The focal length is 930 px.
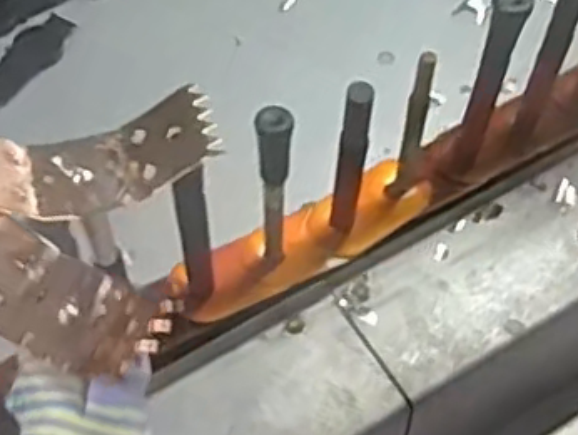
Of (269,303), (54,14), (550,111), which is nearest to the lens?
(269,303)

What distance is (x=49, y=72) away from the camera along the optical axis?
694 mm

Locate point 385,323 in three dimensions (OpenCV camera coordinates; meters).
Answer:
(0.061, 0.067, 0.592)

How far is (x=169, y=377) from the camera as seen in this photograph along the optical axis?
1.820 feet

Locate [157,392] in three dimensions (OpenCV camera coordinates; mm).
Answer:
(-78, 104, 551)

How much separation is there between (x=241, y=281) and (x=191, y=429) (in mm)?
95

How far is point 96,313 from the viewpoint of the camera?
379 millimetres

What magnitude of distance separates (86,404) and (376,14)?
452mm

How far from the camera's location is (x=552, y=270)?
0.611 m

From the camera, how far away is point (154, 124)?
1.436 ft

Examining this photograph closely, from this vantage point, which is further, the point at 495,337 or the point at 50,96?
the point at 50,96

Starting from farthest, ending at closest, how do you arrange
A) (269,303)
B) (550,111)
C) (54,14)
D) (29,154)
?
(54,14) → (550,111) → (269,303) → (29,154)

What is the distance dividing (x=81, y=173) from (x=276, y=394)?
0.674ft

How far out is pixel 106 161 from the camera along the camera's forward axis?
430 millimetres

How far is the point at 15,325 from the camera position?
38.5 cm

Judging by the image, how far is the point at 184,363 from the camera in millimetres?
559

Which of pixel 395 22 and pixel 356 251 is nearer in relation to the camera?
pixel 356 251

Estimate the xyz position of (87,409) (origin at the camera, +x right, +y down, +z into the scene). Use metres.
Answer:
(-0.082, 0.078, 0.377)

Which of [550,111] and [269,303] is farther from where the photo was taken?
[550,111]

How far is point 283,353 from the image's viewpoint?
57.4 centimetres

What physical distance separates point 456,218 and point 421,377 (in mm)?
116

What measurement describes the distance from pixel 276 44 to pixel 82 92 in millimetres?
151

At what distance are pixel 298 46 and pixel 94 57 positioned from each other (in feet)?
0.507
